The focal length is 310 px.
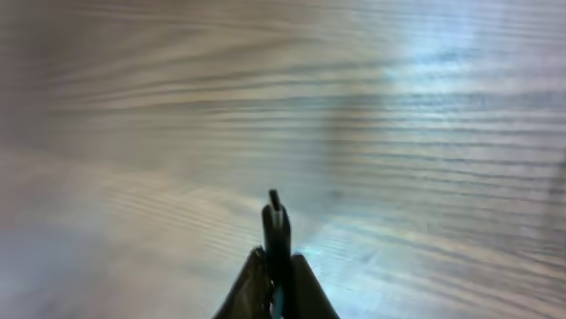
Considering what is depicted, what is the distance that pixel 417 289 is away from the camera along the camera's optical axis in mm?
223

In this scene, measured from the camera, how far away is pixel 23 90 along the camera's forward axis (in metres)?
0.281

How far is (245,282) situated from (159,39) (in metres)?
0.219

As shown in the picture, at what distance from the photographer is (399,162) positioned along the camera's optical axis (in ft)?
0.680

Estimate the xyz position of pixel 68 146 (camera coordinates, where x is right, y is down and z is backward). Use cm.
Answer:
(-19.5, -1.2, -28.0)

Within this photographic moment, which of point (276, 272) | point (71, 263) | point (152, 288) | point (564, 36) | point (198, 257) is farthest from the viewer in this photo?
point (71, 263)

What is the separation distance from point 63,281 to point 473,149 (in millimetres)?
395

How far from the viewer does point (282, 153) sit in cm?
22.8

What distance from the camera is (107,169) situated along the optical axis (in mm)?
274

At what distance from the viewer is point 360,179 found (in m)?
0.217

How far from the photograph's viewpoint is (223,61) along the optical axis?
22.5 centimetres

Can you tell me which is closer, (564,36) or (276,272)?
(276,272)

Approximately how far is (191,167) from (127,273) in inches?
5.27

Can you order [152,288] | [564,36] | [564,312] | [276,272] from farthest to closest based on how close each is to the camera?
[152,288]
[564,312]
[564,36]
[276,272]

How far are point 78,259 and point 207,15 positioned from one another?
26.7cm

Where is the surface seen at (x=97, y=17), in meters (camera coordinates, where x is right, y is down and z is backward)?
(-0.148, -0.113, -0.245)

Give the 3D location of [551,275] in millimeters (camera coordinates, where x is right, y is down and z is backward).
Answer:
(175, 75, -197)

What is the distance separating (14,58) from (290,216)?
282 millimetres

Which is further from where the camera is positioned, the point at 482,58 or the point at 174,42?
the point at 174,42

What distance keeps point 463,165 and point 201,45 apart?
200mm

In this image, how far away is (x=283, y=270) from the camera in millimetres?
83

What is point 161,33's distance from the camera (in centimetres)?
23.3
